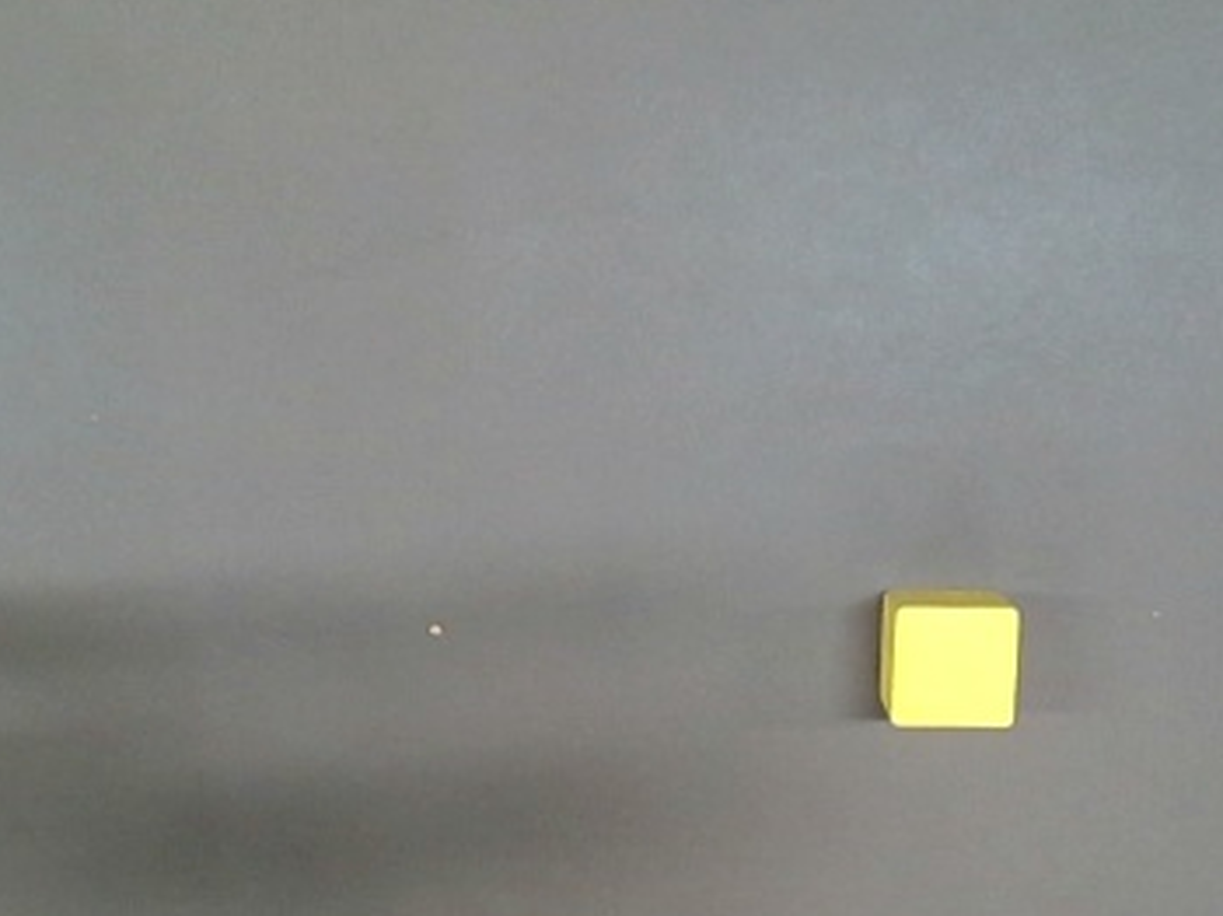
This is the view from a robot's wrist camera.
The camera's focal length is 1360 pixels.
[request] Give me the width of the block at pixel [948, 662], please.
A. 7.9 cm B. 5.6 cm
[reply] B
